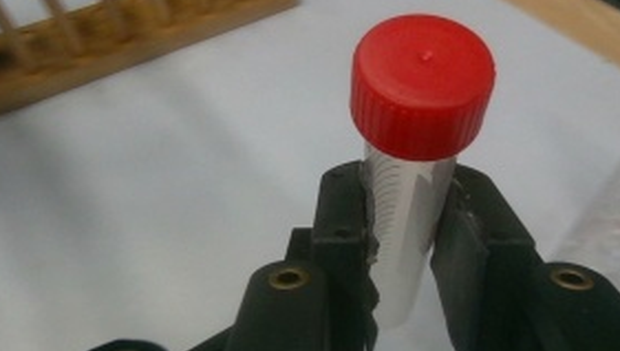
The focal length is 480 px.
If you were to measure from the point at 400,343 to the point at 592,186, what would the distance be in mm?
148

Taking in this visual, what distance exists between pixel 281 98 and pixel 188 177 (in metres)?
0.083

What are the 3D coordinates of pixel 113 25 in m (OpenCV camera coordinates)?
(-0.133, -0.103, 0.342)

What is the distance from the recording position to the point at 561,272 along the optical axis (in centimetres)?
6.8

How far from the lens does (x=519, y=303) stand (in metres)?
0.072

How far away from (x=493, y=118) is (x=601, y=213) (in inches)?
5.48

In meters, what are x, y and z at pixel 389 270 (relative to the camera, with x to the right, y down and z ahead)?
(0.016, 0.019, 0.093)

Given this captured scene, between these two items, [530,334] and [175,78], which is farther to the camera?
[175,78]

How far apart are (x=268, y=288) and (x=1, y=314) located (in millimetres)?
230

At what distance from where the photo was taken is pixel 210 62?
0.353 meters

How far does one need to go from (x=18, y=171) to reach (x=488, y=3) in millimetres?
356

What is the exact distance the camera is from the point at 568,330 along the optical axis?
5.6cm

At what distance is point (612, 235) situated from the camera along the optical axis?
168 millimetres

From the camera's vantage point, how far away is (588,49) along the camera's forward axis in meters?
0.337

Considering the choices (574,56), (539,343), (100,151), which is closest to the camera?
(539,343)

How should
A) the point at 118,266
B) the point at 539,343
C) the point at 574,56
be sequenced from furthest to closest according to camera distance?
the point at 574,56
the point at 118,266
the point at 539,343

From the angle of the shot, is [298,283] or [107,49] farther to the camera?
[107,49]

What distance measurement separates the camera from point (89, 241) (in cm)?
26.6

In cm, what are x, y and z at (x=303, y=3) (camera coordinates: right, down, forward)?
(-0.5, -14.0, 39.4)

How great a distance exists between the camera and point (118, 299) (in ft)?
0.801

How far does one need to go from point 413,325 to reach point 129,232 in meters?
0.158

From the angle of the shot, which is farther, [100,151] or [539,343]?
[100,151]

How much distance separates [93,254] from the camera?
0.261 m
